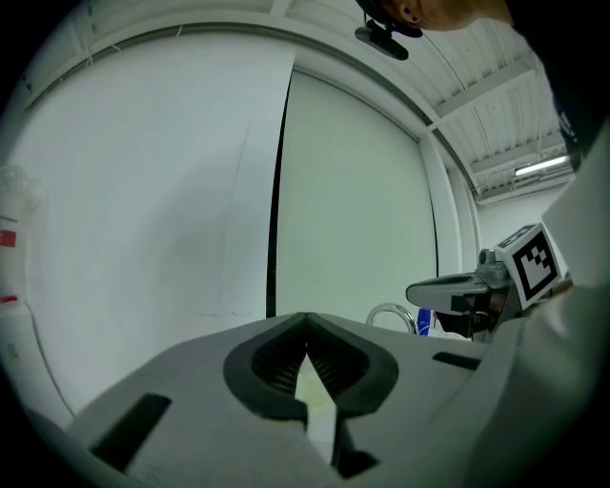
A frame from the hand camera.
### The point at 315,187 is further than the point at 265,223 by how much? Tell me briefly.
About 250 millimetres further away.

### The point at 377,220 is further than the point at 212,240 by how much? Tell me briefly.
About 420 millimetres further away.

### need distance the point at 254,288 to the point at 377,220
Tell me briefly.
That's roughly 672 millimetres.

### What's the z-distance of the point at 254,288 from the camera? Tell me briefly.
Somewhere near 302 millimetres.

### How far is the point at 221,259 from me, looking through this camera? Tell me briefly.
It's roughly 285 millimetres from the lens.

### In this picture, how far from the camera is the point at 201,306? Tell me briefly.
255 millimetres or so.

